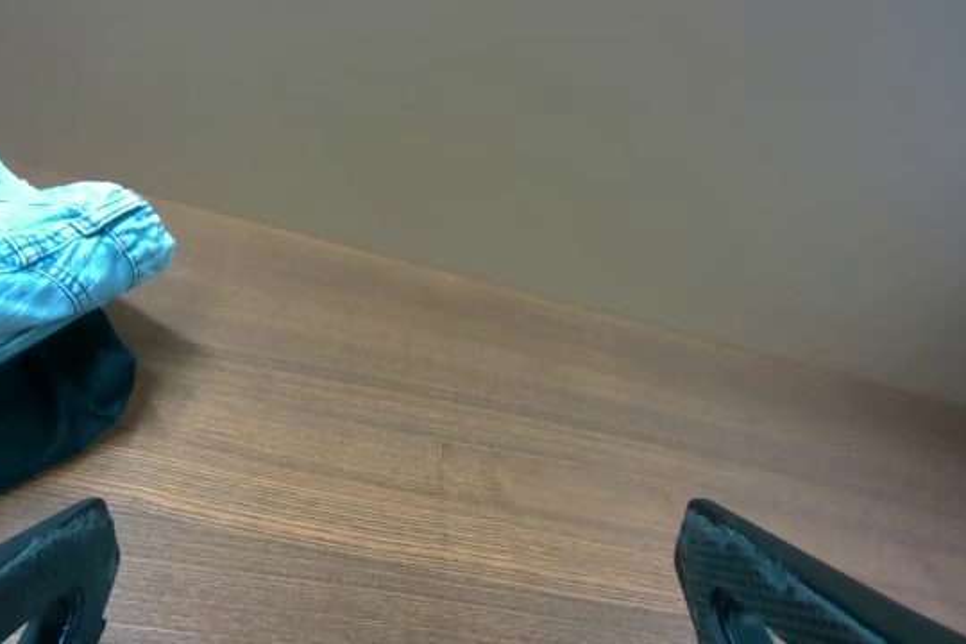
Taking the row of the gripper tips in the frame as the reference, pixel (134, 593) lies below it.
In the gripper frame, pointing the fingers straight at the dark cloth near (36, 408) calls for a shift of 0.18 m to the left and 0.09 m down.
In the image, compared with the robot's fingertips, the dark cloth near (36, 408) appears higher.
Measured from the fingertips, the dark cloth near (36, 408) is 0.26 m away.
